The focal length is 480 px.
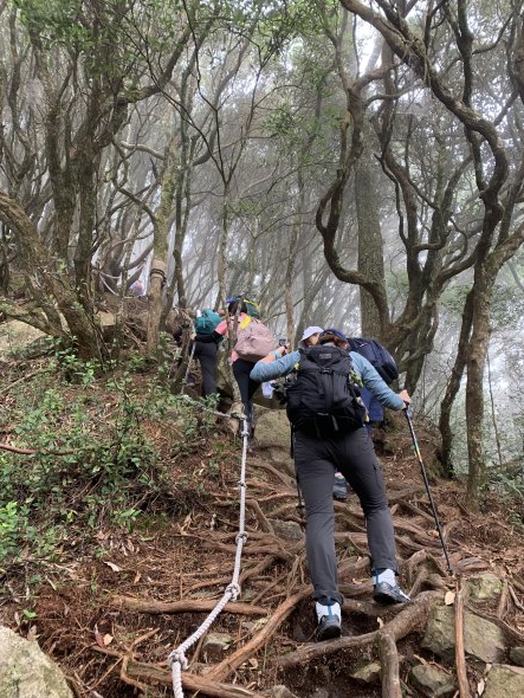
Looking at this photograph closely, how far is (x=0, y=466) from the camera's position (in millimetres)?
4337

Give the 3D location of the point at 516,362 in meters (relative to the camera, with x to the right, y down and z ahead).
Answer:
(10.84, 0.58, 20.70)

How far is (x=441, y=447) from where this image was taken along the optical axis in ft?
25.8

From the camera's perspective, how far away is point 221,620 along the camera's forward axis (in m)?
3.29

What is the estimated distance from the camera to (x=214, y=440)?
629cm

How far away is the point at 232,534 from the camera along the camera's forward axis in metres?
4.45

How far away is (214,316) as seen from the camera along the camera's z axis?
24.7 ft

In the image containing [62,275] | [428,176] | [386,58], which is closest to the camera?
[62,275]

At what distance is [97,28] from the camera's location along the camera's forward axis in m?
6.64

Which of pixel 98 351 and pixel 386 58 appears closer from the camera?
pixel 98 351

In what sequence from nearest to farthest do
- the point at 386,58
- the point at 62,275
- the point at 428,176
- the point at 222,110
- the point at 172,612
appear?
the point at 172,612 < the point at 62,275 < the point at 386,58 < the point at 428,176 < the point at 222,110

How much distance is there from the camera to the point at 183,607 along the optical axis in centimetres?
327

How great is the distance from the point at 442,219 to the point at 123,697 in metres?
7.95

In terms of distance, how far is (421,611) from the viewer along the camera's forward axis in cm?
323

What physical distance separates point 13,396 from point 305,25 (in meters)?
6.89

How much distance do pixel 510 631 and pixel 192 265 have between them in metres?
29.6

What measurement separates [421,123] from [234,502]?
10696 millimetres

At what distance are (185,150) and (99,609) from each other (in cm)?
688

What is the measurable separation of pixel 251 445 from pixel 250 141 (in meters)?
14.7

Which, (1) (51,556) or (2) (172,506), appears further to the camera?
(2) (172,506)

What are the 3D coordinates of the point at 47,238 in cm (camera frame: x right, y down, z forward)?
(-521, -269, 1175)

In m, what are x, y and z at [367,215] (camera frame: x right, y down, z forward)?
(2.16, -2.73, 9.92)

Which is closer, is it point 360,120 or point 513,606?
point 513,606
